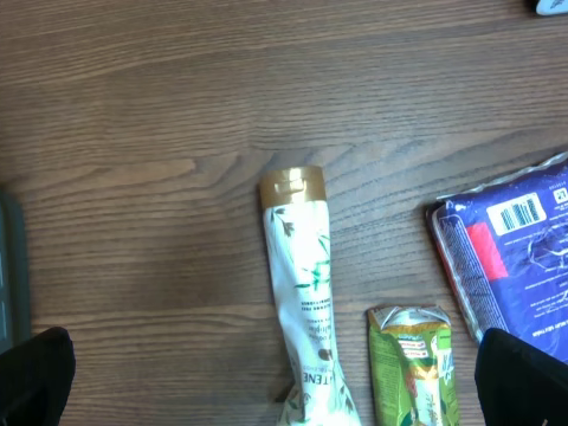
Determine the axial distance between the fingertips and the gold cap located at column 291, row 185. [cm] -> The gold cap located at column 291, row 185 is 17.9 centimetres ahead.
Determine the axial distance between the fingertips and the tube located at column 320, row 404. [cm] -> The tube located at column 320, row 404 is 9.8 centimetres ahead.
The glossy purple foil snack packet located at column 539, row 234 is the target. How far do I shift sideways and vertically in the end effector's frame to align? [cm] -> The sideways and vertical offset from the gripper's axis to the glossy purple foil snack packet located at column 539, row 234 is 17.3 centimetres right and 4.6 centimetres down.
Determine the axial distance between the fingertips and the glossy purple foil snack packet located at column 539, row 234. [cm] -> The glossy purple foil snack packet located at column 539, row 234 is 14.2 centimetres ahead.
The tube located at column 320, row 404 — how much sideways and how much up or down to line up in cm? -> Shift it 3.5 centimetres right and 14.7 centimetres down.
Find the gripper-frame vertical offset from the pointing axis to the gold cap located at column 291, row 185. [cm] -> The up/down move of the end effector in its own frame that lines it up with the gold cap located at column 291, row 185 is 2.7 centimetres down.
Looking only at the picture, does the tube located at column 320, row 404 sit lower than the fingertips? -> Yes.
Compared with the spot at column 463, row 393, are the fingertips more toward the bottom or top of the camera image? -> The fingertips are closer to the top edge than the spot at column 463, row 393.
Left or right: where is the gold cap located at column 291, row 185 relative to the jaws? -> right
